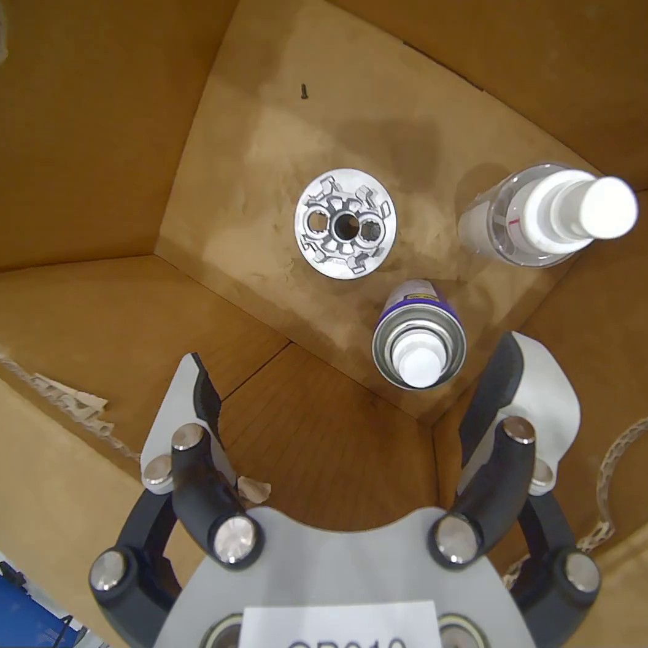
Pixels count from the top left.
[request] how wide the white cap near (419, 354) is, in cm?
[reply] 2.5 cm
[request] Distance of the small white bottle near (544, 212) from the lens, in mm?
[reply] 90 mm
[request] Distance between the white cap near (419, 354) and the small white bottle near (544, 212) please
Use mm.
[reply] 73 mm
